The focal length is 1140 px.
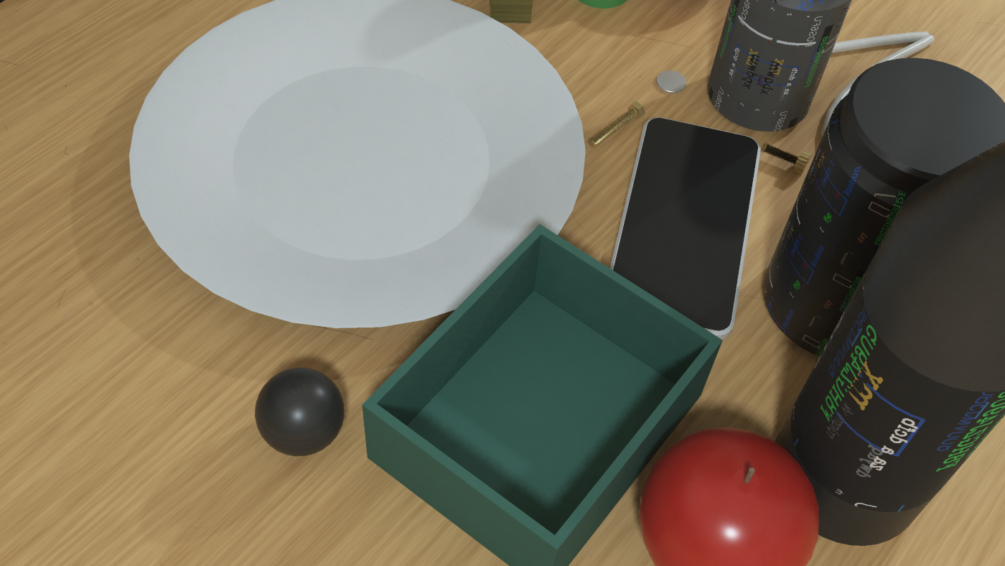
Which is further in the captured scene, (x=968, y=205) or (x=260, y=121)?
(x=260, y=121)

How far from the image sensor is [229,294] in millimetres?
590

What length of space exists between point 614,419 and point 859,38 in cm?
34.2

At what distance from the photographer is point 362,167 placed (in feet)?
2.179

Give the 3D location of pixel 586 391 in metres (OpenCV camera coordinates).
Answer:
(0.043, 0.056, 0.587)

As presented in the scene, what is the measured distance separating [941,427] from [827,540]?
12.2 centimetres

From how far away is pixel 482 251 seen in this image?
624mm

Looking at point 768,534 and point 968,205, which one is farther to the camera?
point 768,534

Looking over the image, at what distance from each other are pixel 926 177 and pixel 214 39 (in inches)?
16.82

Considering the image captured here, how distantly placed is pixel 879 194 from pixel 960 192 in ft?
0.357

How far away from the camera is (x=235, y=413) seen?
0.573 metres

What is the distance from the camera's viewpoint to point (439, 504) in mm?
540

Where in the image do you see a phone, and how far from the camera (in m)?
(689, 219), 0.650 m

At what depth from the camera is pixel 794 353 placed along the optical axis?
0.611m

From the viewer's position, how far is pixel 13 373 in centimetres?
57.9

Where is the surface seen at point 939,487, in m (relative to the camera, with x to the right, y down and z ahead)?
(0.195, 0.091, 0.509)

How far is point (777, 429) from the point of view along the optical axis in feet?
1.916

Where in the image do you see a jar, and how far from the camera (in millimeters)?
(870, 182), 505 millimeters
